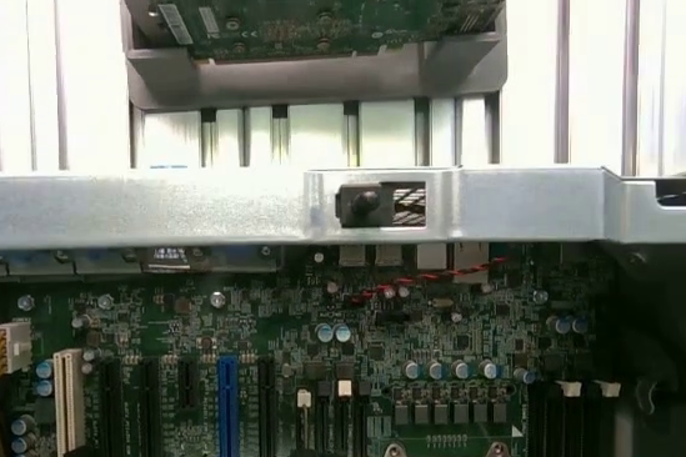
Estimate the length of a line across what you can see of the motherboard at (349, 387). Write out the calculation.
Real size ≈ 31.1 cm
Endpoints: (12, 416), (596, 367)
Size in the image = √((596 − 12)² + (416 − 367)²) = 586 px
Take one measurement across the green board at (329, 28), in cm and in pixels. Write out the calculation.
Real size ≈ 14.7 cm
Endpoints: (168, 28), (489, 28)
Size in the image = 489 − 168 = 321 px
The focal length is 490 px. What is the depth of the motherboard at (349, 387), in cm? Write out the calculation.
Depth = focal length × real size / size in the image = 490 × 31.1 / 586 = 26.0 cm
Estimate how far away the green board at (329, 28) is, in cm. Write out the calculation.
Depth = focal length × real size / size in the image = 490 × 14.7 / 321 = 22.4 cm
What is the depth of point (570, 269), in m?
0.260
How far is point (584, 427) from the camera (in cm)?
26.0
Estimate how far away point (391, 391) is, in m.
0.261
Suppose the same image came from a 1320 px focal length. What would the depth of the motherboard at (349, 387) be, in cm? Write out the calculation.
Depth = focal length × real size / size in the image = 1320 × 31.1 / 586 = 70.1 cm
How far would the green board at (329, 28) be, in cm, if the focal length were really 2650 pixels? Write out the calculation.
Depth = focal length × real size / size in the image = 2650 × 14.7 / 321 = 121.4 cm
